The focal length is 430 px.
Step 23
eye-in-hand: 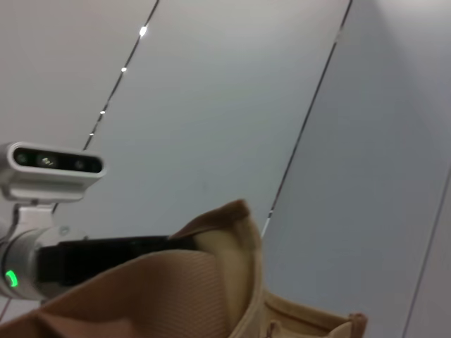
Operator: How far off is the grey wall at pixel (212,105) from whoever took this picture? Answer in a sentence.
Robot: The depth is 866mm.
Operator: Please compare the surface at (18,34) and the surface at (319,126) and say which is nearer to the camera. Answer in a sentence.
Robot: The surface at (18,34) is the nearer one.
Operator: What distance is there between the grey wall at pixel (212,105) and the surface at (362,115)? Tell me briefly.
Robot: Just about 298mm.
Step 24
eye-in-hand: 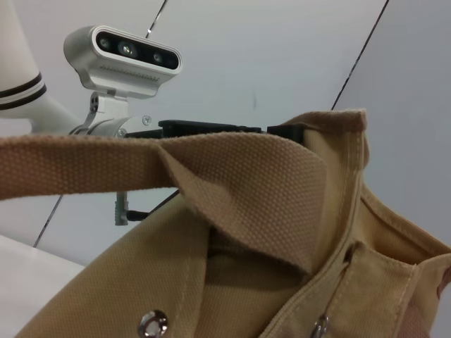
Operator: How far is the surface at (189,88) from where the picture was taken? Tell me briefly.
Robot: Estimated at 792mm.
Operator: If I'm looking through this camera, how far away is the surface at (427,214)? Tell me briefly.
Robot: Approximately 656mm.
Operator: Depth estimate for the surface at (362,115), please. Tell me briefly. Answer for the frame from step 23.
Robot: Roughly 843mm.
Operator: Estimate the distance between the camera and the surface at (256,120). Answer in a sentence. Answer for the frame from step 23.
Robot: The depth is 907mm.
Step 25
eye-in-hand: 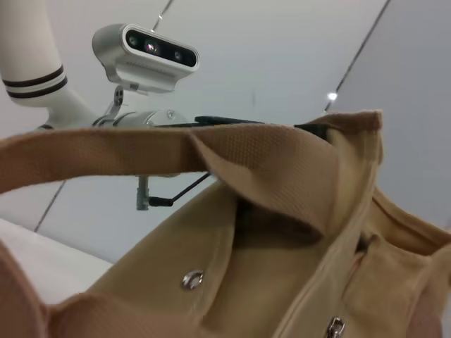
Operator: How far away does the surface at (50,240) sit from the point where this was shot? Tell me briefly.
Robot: Somewhere near 766mm.
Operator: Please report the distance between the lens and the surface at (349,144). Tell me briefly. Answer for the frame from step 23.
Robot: 836mm or so.
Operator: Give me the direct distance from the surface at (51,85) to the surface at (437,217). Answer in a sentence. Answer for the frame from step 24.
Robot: It comes to 646mm.
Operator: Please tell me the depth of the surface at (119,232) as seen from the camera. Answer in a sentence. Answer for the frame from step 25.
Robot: The camera is 827mm from the surface at (119,232).
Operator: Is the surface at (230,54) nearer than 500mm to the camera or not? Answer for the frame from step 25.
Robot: No
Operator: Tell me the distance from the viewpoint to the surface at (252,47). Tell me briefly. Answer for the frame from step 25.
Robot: Roughly 845mm.
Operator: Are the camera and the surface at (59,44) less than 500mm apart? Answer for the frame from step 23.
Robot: No
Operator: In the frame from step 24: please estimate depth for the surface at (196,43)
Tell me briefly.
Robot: Looks like 780mm.
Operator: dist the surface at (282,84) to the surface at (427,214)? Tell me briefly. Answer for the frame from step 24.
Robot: About 366mm.
